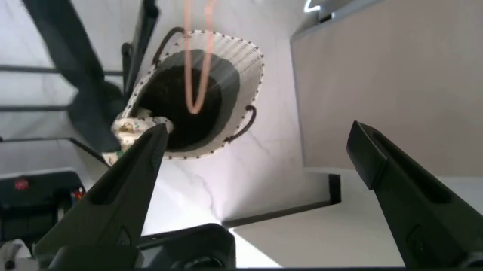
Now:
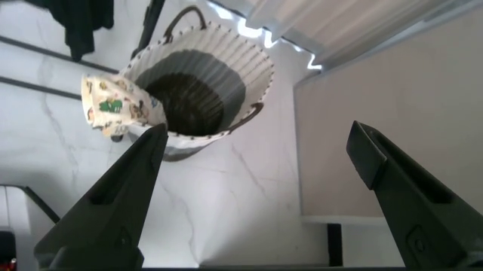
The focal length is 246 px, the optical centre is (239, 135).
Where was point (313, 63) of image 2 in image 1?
[310, 6]
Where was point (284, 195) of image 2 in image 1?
[288, 151]
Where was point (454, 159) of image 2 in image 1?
[440, 123]
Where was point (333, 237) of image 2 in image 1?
[333, 180]
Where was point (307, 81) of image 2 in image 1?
[304, 34]
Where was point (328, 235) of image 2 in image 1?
[329, 180]
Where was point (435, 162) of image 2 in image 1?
[423, 125]
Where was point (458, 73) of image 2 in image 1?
[458, 33]
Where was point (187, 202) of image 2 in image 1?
[203, 176]
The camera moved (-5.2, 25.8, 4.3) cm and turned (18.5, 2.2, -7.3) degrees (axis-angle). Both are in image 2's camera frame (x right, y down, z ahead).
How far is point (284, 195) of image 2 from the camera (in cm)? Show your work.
Same point in image 1: (288, 151)
Lens distortion: small
Corrected for the turn = (288, 151) rotated by (-18.5, -2.2, 7.3) degrees = (274, 241)
Disparity in y = 241 - 195 = 46 px
Pixels from centre = 241 - 135 = 106 px
Depth = (focal length * move down - pixels from centre * move ahead) / disparity = (246 * 25.8 - 106 * 4.3) / 46 = (6346.8 - 455.8) / 46 = 5891 / 46 = 128.1 cm
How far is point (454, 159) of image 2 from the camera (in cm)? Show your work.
Same point in image 1: (440, 123)
Lens distortion: small
Corrected for the turn = (440, 123) rotated by (-18.5, -2.2, 7.3) degrees = (430, 229)
Disparity in y = 229 - 159 = 70 px
Pixels from centre = 229 - 135 = 94 px
Depth = (focal length * move down - pixels from centre * move ahead) / disparity = (246 * 25.8 - 94 * 4.3) / 70 = (6346.8 - 404.2) / 70 = 5942.6 / 70 = 84.9 cm
